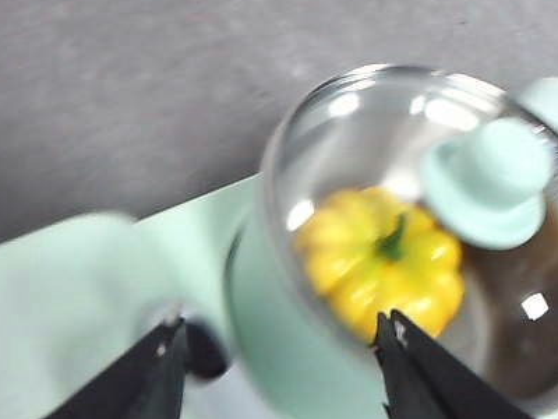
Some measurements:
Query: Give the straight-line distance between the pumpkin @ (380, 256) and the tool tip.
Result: 0.142 m
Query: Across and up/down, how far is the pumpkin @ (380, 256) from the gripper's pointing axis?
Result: 0.040 m to the right; 0.052 m down
